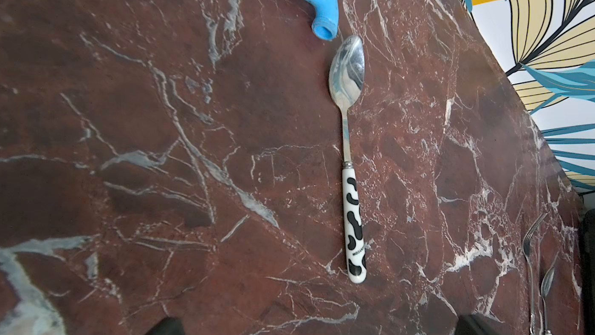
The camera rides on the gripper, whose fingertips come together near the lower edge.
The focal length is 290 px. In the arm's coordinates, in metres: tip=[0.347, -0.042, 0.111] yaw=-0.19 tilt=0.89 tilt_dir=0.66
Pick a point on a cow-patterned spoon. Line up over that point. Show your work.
Cow-patterned spoon: at (353, 220)
Spot straight below the gripper: (217, 278)
Offset right in the picture ≈ 0.097 m
Offset up in the picture ≈ 0.030 m
Picture right, in the arm's axes = (cos(yaw), sin(yaw)) = (cos(-0.19), sin(-0.19)) = (0.982, -0.189)
Picture up, in the arm's axes = (-sin(yaw), cos(yaw)) = (0.189, 0.982)
Move = offset right · picture right + offset up · picture up = 0.097 · (0.982, -0.189) + 0.030 · (0.189, 0.982) = (0.101, 0.011) m
New position = tip + move = (0.347, -0.042) + (0.101, 0.011) = (0.448, -0.031) m
Distance to move = √(0.101² + 0.011²) = 0.102 m
Lined up before moving (within 0.02 m)? 0.102 ≥ 0.02, so no
